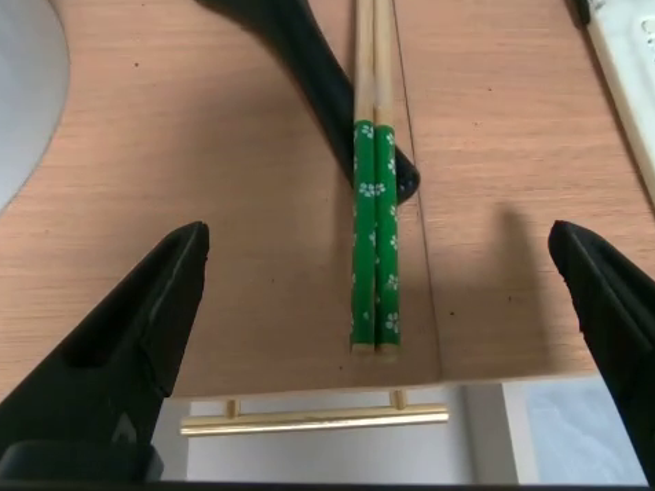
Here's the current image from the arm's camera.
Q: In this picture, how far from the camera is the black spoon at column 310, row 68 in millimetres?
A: 181 mm
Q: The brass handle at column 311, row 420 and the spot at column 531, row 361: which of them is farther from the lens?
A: The brass handle at column 311, row 420
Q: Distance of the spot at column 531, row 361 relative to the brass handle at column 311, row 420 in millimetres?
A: 152 mm
